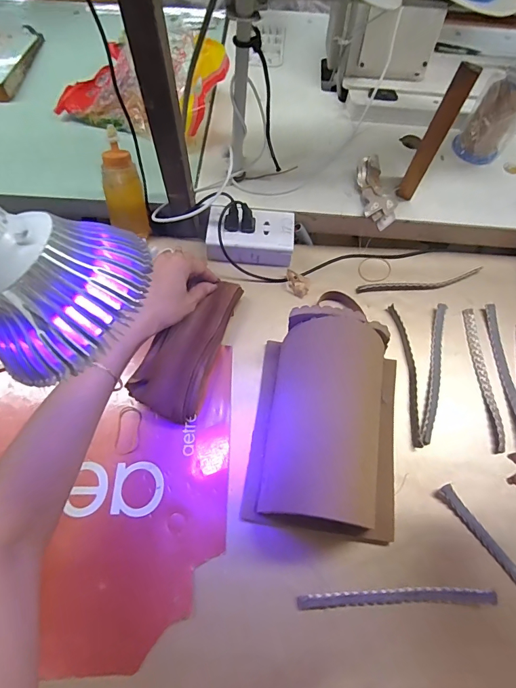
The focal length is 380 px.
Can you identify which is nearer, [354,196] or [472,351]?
[472,351]

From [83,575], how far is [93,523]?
4.6 centimetres

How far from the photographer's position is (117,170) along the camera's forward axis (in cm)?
48.5

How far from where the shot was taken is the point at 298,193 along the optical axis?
1.840 ft

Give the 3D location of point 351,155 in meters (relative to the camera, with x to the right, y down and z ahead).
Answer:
(0.146, -0.295, 0.589)

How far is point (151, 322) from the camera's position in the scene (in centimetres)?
39.0

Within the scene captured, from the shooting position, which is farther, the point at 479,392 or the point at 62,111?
the point at 62,111

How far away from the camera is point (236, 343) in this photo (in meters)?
0.494

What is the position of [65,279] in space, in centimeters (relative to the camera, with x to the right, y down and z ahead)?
(-8.3, -2.8, 16.5)

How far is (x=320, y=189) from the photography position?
1.852 feet

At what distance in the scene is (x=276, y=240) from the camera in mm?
525

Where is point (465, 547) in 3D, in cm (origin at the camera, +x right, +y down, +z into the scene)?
(22.1, 21.7, 40.5)

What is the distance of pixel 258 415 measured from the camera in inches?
17.88

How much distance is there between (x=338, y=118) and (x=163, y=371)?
20.09 inches

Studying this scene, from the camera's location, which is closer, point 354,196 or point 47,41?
point 354,196

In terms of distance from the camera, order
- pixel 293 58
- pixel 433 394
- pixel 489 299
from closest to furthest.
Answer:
pixel 433 394 → pixel 489 299 → pixel 293 58

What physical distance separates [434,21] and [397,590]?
2.566ft

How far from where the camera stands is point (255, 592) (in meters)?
0.381

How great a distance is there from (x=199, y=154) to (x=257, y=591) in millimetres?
584

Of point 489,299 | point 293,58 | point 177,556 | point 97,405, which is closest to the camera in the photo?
point 97,405

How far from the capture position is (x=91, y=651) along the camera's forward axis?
0.353 meters

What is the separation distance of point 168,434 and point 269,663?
0.239 metres

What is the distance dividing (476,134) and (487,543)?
0.539 metres
